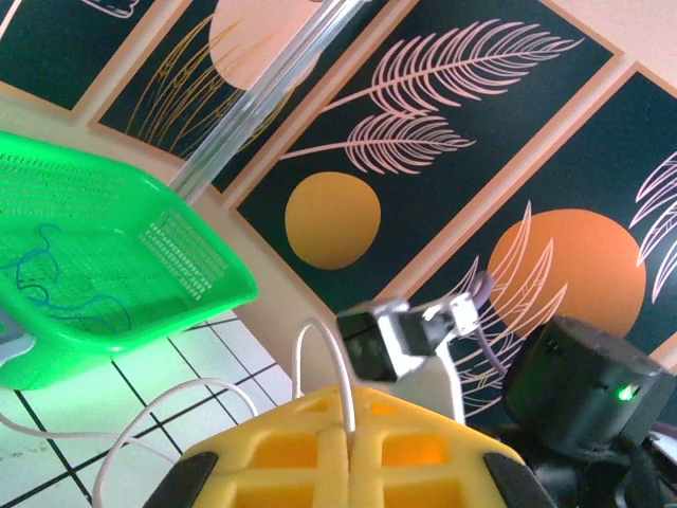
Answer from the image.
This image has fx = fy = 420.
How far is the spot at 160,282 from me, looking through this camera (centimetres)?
60 centimetres
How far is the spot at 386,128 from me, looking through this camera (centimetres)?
73 centimetres
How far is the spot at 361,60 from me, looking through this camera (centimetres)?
75 centimetres
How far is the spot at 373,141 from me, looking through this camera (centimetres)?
74 centimetres
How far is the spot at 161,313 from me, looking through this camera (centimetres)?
55 centimetres
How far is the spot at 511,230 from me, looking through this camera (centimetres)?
67 centimetres
